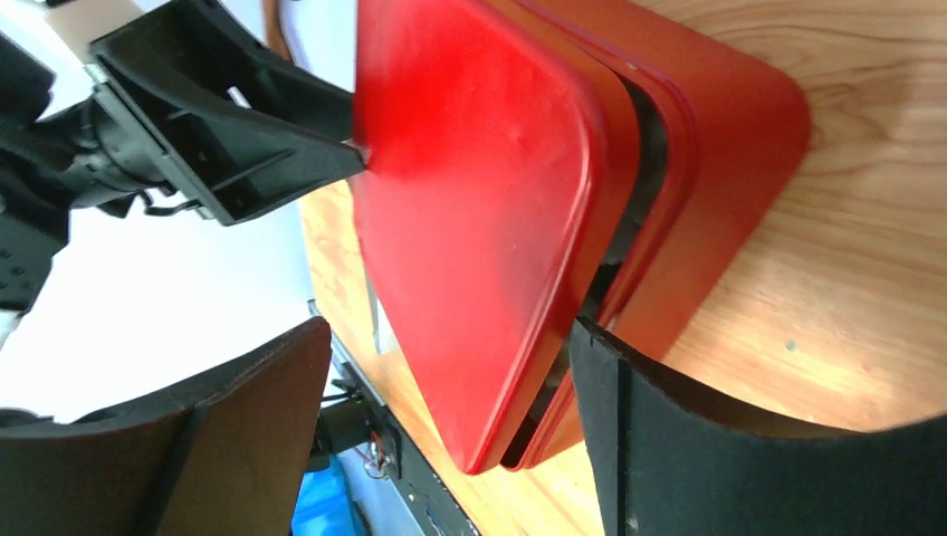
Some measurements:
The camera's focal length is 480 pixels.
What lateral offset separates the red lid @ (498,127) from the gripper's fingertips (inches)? The left/right displacement of the red lid @ (498,127) relative to the tool tip is 0.6 in to the right.
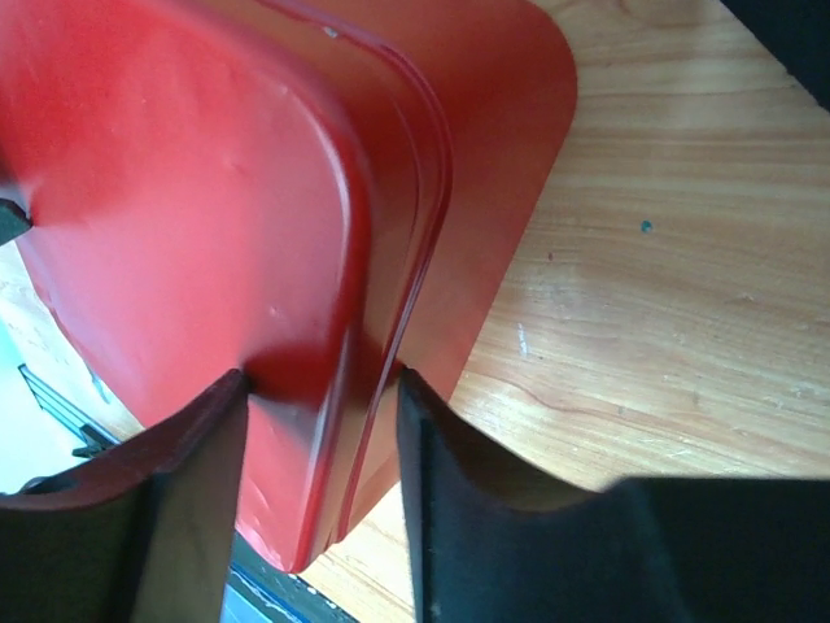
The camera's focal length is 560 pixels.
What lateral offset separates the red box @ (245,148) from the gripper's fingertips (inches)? The left/right displacement of the red box @ (245,148) relative to the tool tip is 0.5 in to the left.
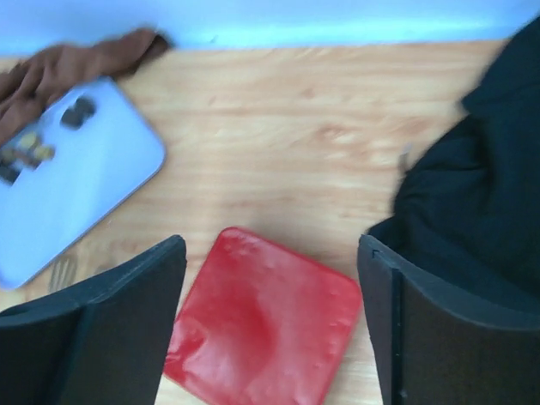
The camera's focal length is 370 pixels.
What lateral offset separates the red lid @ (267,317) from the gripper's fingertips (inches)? The left/right displacement of the red lid @ (267,317) relative to the tool tip is 0.6 in to the left.
